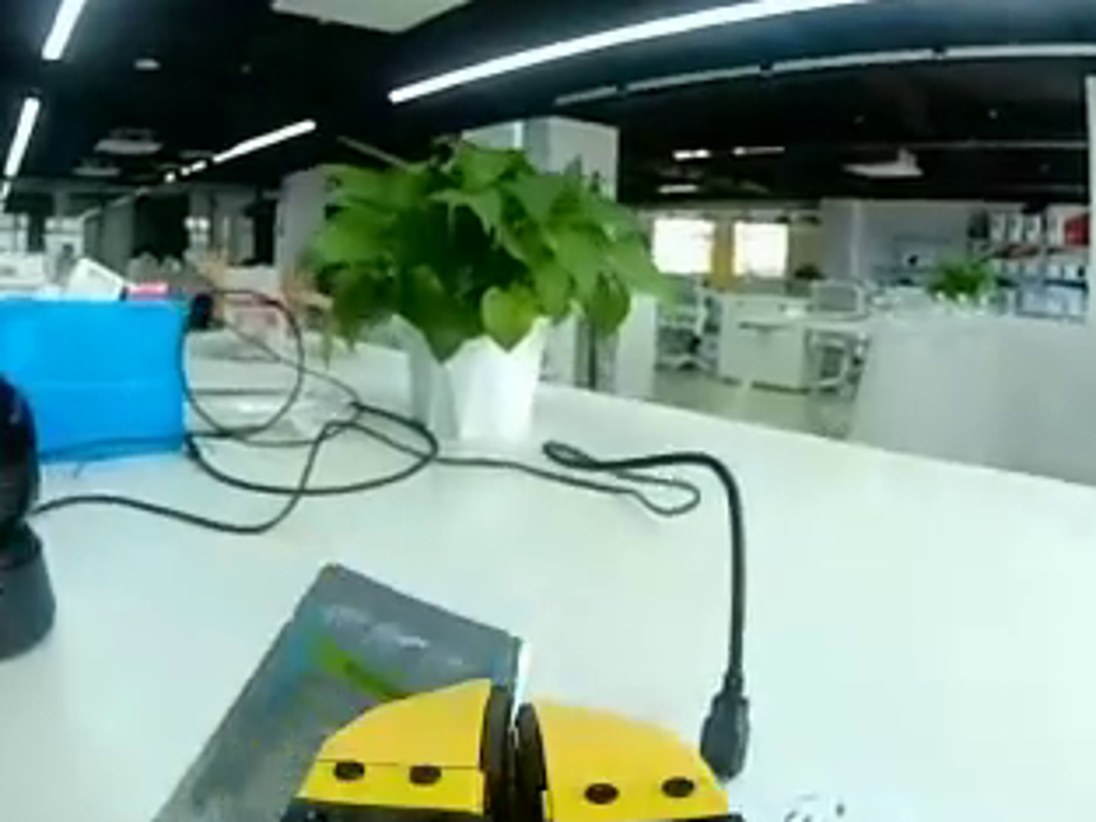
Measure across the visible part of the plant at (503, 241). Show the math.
Physical size ≈ 32.4 cm
Edge pixels: (314, 272), (636, 221)
Size in pixels = √((636 − 314)² + (272 − 221)²) = 326 px
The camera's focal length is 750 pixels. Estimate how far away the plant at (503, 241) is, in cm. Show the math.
Depth = focal length × physical size / size in pixels = 750 × 32.4 / 326 = 74.5 cm
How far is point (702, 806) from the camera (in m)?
0.07
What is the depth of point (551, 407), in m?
0.94
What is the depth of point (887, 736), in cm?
25.5
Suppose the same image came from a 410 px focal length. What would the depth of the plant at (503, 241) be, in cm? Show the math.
Depth = focal length × physical size / size in pixels = 410 × 32.4 / 326 = 40.7 cm
